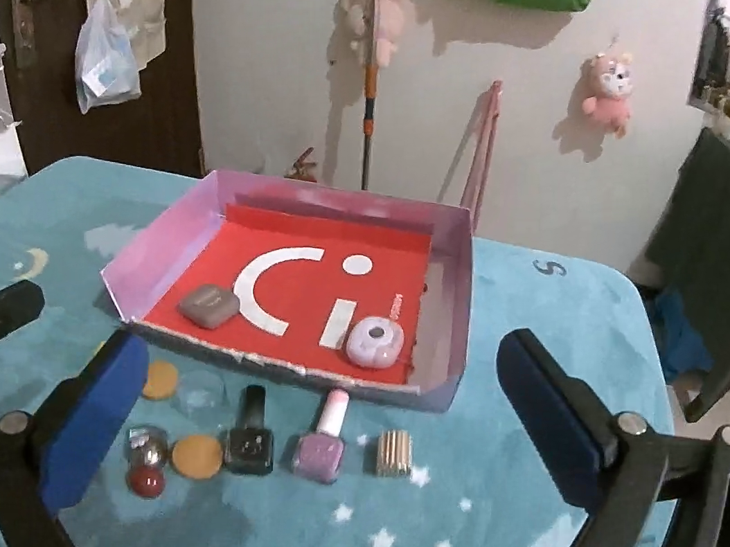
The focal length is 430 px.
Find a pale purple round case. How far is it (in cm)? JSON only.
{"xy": [374, 343], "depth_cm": 34.5}
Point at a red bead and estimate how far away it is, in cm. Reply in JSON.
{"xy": [145, 483], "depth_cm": 23.2}
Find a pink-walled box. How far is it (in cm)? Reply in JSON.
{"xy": [154, 241], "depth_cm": 41.9}
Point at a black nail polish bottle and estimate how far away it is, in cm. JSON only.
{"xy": [251, 435], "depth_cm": 27.6}
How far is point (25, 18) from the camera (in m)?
0.740
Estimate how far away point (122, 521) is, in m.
0.218
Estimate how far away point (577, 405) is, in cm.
6.8
